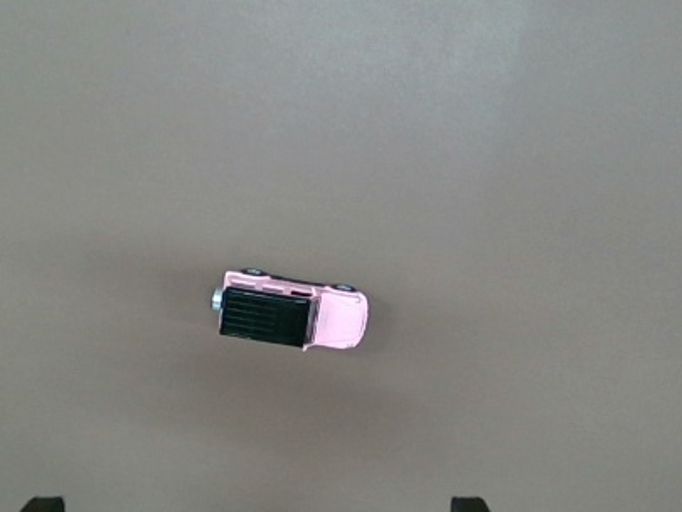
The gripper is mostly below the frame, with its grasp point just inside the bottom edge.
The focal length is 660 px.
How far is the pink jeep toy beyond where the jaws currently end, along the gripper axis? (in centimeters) 37.1 cm
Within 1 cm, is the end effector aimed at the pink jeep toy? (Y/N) N
